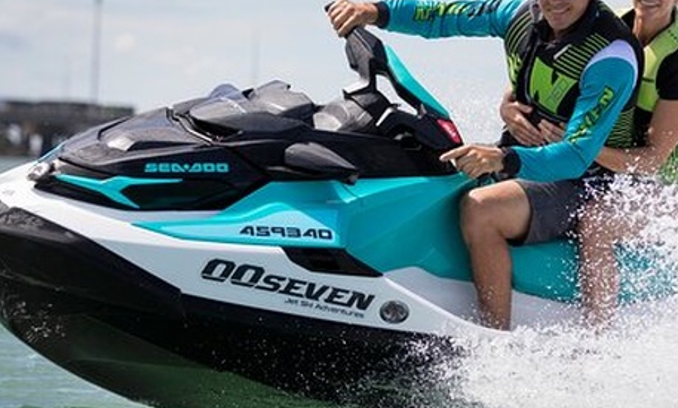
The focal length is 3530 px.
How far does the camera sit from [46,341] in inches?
477

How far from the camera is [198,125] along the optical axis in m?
12.0

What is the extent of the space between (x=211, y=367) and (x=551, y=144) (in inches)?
54.5

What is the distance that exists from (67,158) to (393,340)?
126 centimetres

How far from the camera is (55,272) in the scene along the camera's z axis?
11.5m

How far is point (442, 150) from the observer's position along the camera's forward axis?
481 inches

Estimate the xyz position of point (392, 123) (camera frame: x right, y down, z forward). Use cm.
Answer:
(18, -28, 1212)

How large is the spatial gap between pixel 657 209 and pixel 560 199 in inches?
16.6

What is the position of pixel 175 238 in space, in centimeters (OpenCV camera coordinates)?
(-53, 11, 1153)

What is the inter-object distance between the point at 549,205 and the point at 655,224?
47cm

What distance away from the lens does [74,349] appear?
12.1m

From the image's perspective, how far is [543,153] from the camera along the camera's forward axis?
464 inches

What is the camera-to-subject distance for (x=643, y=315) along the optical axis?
40.9ft

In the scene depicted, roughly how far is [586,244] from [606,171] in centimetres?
32

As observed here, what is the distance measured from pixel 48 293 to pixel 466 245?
1.51 metres

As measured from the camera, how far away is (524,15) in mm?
12631

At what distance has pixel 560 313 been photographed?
40.6ft

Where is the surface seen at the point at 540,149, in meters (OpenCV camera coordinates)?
(0.68, -0.18, 11.80)
